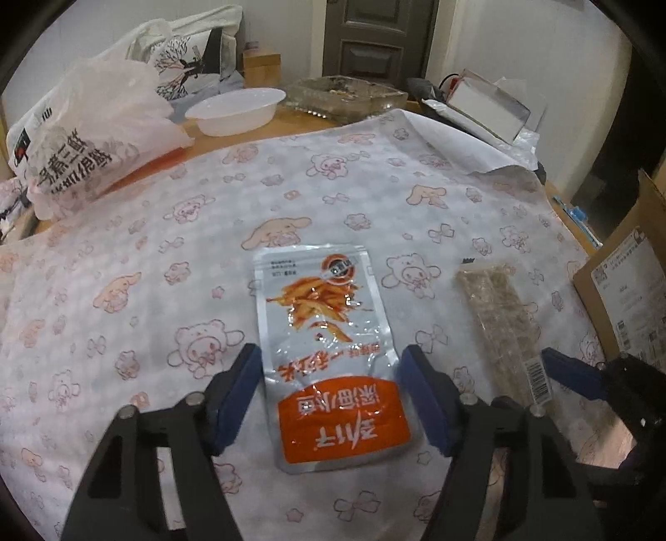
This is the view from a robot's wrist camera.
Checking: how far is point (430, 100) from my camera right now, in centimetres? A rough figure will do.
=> 26 centimetres.
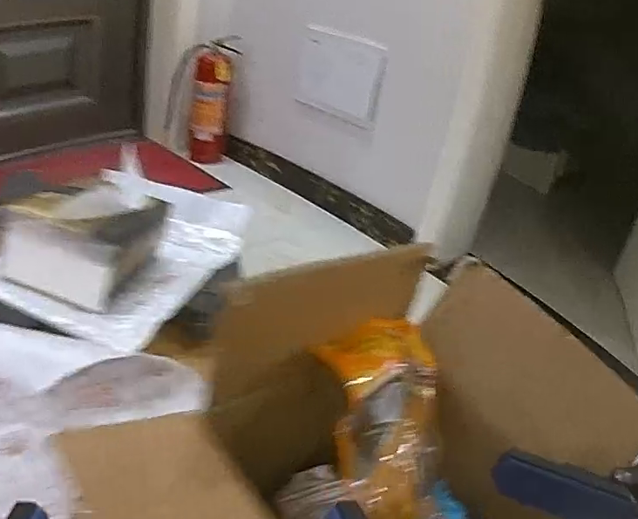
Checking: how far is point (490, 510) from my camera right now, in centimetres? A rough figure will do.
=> 26 centimetres.
